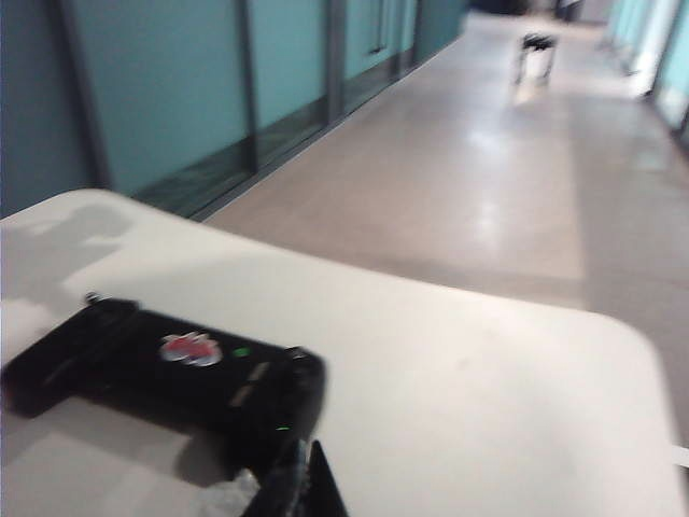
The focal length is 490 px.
[request] The robot dog located at (536, 41) or the remote control located at (160, 360), which one's closer? Tell me briefly.
[reply] the remote control
[request] Which has the larger depth value, the surface at (500, 181) or the surface at (116, 386)? Answer in a sentence.
[reply] The surface at (500, 181) lies farther out.
[request] Please estimate how far the robot dog located at (536, 41) lies from the remote control located at (160, 360). Tell me briefly.
[reply] Looks like 5.22 m.
[request] The surface at (623, 85): more than 4 m from the lens or not?
[reply] Yes
